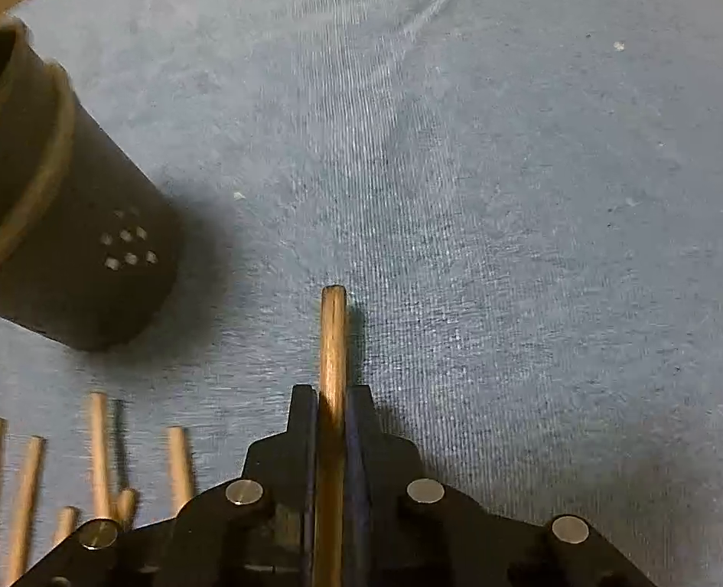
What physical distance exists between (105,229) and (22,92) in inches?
2.08

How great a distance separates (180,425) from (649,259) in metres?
0.17

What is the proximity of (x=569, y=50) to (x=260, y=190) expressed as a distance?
5.90 inches

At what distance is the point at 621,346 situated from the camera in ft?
0.43

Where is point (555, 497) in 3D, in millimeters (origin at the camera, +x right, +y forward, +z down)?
(57, 119, 59)

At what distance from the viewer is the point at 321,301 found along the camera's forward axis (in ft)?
0.48

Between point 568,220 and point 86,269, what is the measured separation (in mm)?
157

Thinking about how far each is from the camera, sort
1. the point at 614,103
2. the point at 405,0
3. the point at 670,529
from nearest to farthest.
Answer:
1. the point at 670,529
2. the point at 614,103
3. the point at 405,0

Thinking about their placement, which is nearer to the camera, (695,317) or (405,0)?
(695,317)

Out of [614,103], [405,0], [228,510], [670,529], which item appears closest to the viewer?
[228,510]

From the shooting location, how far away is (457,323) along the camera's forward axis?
0.14 meters

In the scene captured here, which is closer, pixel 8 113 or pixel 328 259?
pixel 8 113

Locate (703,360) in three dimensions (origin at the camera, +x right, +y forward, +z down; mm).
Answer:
(112, 123, 22)

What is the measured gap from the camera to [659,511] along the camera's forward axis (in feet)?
0.36

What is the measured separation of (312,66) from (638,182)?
0.479 ft

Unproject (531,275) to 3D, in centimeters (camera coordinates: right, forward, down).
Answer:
(5.4, 14.4, -0.5)

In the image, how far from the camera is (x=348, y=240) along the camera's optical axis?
15.9cm

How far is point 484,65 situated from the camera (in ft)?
0.58

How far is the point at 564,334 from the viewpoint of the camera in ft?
0.44

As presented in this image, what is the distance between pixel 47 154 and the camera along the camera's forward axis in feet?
0.32

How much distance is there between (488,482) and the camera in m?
0.12

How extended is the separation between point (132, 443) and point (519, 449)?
127 mm

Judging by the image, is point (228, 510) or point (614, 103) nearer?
point (228, 510)
